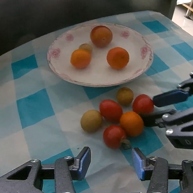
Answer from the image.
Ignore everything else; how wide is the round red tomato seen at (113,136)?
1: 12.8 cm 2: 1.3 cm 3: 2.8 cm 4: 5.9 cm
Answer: 3
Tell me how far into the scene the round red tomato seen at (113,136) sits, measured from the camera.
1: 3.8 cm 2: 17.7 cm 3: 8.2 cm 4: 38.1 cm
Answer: 2
